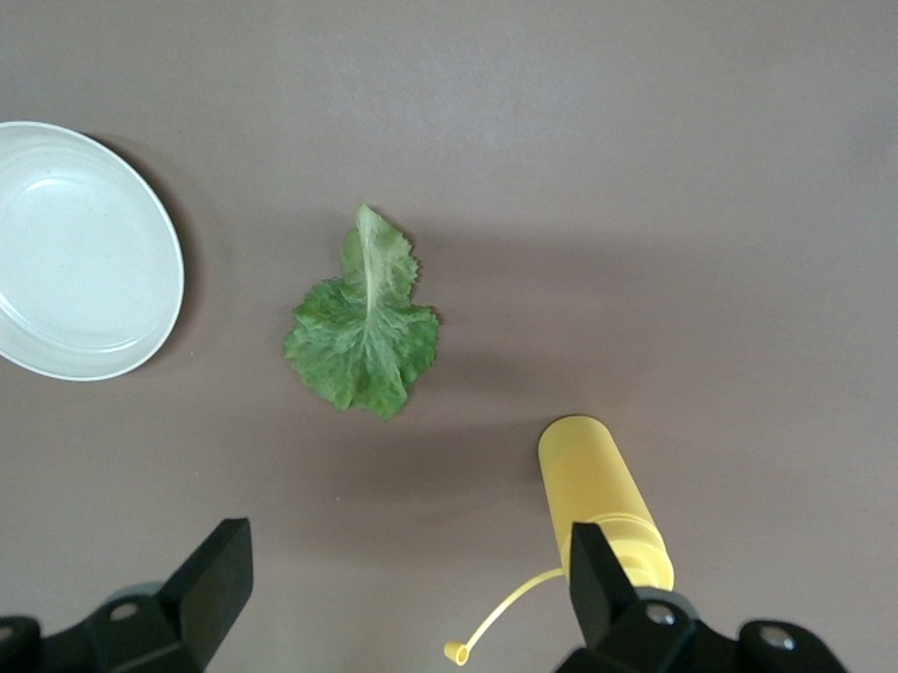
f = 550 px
[request] If the robot must leave behind whichever item appears nearer the top of the photo, which of the yellow squeeze bottle at column 591, row 487 or the leaf does it take?
[reply] The yellow squeeze bottle.
[request] If the leaf were pushed sideways until it fit snugly against the yellow squeeze bottle at column 591, row 487, which way would it travel in the photo, left or right?
[reply] Right.
[request] In a mirror-image copy of this photo, is the leaf to the right or left of the yellow squeeze bottle at column 591, row 487?
[reply] Right.
[request] A horizontal line sweeps up the photo from the bottom edge. Which of the yellow squeeze bottle at column 591, row 487 or the leaf does it touch first?
[reply] The yellow squeeze bottle.
[request] If the photo were mistakenly rotated 180 degrees and then flipped top-to-bottom, which side of centre would the cream-white plate at column 91, row 265 be on, right or left?
[reply] Right.
